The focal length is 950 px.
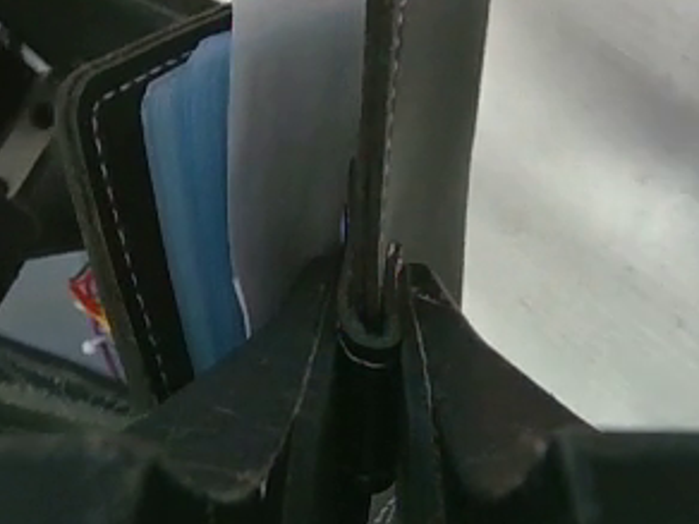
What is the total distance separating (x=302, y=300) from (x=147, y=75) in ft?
0.113

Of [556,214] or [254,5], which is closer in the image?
[254,5]

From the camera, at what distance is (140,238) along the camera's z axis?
0.378ft

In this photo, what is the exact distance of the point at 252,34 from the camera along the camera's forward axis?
115 millimetres

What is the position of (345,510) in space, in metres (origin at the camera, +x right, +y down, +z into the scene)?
(0.000, 0.029, 0.114)

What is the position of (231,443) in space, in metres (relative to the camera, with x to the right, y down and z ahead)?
(-0.010, 0.015, 0.079)

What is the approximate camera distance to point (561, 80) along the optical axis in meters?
0.268

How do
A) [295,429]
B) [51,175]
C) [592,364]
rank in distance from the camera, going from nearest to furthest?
[295,429] → [51,175] → [592,364]

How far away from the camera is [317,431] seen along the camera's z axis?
0.085 m

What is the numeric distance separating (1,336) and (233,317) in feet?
0.130

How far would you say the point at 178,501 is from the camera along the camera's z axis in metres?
0.042

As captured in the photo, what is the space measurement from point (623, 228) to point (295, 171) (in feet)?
0.533

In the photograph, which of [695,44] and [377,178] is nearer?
[377,178]

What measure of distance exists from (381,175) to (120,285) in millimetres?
36

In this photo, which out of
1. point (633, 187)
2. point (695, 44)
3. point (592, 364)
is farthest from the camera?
point (592, 364)

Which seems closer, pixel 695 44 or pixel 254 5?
pixel 254 5

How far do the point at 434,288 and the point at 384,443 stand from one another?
0.93 inches

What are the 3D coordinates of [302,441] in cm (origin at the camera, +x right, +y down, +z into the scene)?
(-0.4, 1.5, 8.2)

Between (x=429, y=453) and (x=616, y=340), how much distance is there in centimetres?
20.3

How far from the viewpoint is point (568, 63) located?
0.870ft

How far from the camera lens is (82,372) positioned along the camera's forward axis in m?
0.139

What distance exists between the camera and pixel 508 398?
9.0 centimetres

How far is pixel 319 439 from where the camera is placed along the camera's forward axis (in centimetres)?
8.7
